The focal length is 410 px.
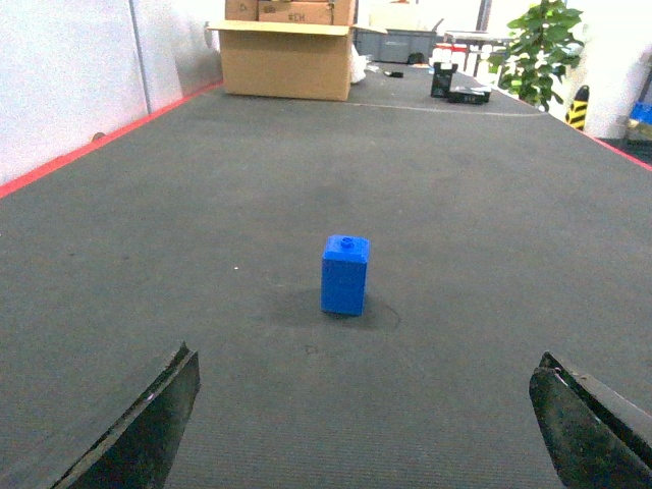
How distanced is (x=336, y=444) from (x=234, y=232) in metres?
0.363

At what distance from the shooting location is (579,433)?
8.4 centimetres

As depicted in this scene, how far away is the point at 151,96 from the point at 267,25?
44.3 centimetres

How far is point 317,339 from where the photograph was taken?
0.405 meters

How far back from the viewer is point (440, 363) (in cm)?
38.5

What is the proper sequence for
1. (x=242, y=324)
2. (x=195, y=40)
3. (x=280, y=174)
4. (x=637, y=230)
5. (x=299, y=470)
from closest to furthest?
(x=299, y=470), (x=242, y=324), (x=637, y=230), (x=280, y=174), (x=195, y=40)

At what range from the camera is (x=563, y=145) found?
1.102m

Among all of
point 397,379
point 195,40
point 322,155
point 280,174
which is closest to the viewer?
point 397,379

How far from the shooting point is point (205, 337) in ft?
1.320

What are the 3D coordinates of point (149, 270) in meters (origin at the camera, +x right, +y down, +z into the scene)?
(-0.225, 0.019, 0.501)

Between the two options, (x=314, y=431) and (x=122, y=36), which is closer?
(x=314, y=431)

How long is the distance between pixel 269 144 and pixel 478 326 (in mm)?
720

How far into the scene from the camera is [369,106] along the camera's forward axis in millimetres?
1453

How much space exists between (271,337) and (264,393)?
0.068m

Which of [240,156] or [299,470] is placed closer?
[299,470]

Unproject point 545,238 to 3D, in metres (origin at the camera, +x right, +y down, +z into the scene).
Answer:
(0.319, -0.025, 0.620)

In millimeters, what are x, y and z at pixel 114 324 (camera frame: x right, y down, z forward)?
(-222, 70, 415)

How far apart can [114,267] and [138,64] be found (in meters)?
0.880

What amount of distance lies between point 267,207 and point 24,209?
0.372 m

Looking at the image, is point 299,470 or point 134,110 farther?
point 134,110

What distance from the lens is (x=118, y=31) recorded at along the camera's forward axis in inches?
40.87

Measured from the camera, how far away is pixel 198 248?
1.804 feet

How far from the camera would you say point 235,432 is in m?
0.315
